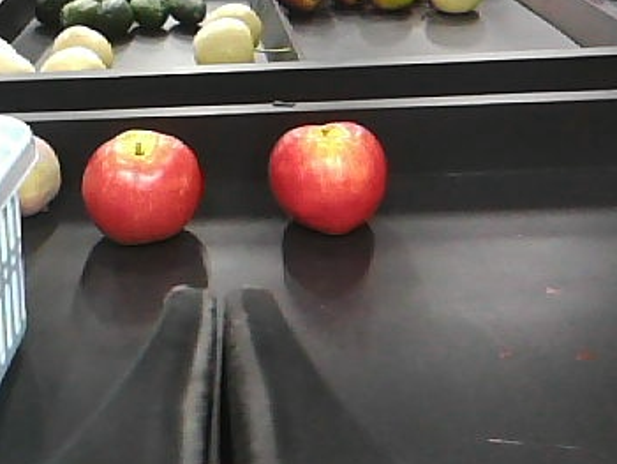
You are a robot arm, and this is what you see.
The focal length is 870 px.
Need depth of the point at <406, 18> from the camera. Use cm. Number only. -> 130.7
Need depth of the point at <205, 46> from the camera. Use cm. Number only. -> 102.1
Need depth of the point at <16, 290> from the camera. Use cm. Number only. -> 56.2
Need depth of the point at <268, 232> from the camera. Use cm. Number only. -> 73.7
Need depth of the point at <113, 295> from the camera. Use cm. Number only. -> 64.9
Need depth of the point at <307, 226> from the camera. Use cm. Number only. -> 71.8
